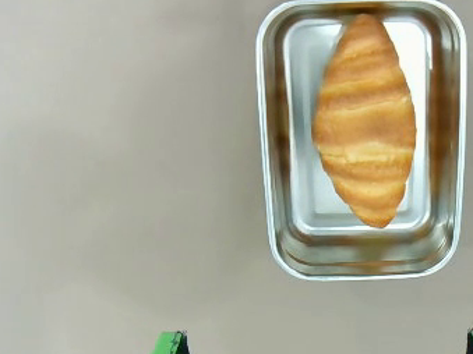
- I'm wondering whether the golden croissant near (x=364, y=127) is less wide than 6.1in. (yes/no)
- Yes
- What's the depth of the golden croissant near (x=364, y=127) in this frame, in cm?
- Approx. 31.1cm
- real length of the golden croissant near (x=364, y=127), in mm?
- Approx. 123mm
